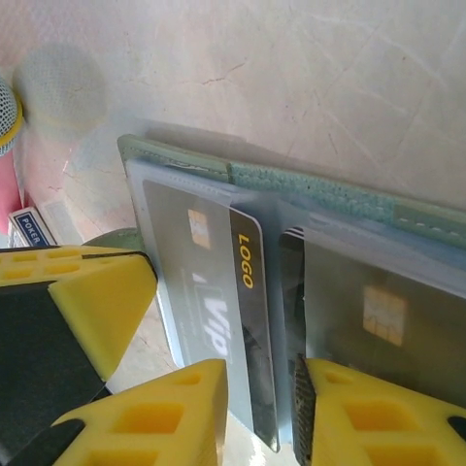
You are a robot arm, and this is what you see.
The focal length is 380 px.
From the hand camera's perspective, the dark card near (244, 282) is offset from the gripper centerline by 16 mm up.
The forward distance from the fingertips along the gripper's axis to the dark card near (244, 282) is 18 mm.
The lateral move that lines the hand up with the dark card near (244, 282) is 5 mm to the left.
